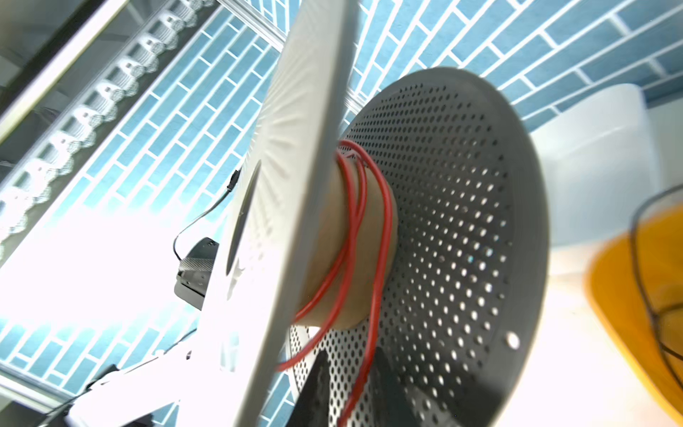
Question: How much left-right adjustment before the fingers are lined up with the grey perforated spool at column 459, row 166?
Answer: 43 mm right.

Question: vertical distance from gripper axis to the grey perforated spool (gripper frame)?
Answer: 65 mm up.

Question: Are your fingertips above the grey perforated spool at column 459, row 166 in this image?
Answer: No.

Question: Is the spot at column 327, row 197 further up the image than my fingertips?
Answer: Yes.

